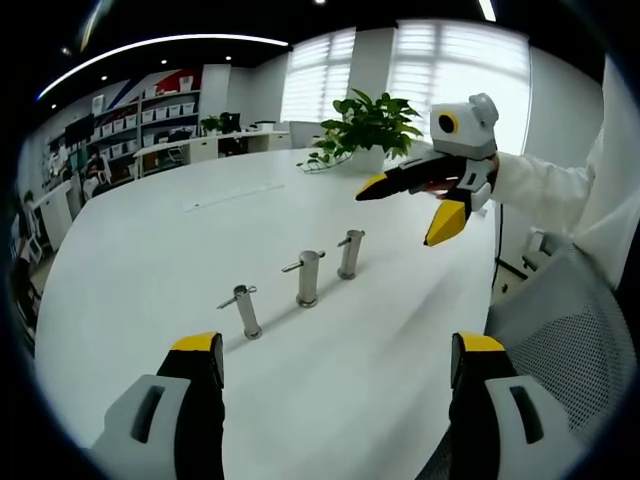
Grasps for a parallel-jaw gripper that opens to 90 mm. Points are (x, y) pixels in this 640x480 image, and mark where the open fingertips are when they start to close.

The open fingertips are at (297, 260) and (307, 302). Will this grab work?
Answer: Yes

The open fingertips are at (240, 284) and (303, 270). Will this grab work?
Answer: No

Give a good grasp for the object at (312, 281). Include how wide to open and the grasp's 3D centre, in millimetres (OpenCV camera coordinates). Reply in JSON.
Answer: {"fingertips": [[292, 273], [324, 284]], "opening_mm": 38, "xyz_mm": [-28, 37, 225]}

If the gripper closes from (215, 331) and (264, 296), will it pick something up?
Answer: Yes

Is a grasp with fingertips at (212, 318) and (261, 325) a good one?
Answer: Yes

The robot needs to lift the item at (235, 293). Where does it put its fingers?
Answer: [[226, 299], [269, 326]]

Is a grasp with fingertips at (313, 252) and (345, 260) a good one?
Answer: No

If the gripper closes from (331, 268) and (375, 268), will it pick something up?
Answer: No

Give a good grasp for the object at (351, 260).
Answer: [[329, 253], [368, 253]]

